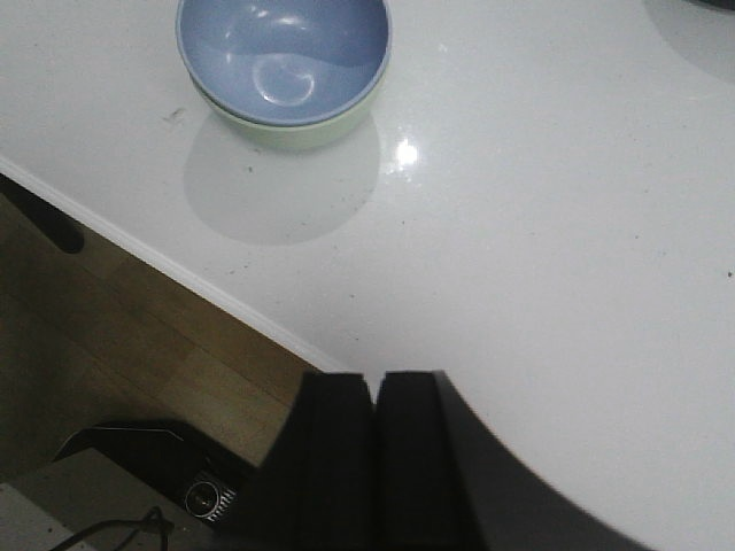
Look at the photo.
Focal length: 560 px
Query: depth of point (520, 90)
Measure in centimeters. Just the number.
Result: 43.6
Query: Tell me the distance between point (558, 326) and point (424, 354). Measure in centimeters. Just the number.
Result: 8.9
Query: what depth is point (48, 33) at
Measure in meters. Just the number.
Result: 0.450
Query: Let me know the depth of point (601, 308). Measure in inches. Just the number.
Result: 14.5
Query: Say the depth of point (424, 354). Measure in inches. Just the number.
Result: 14.0
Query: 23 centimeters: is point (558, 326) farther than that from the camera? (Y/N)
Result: Y.
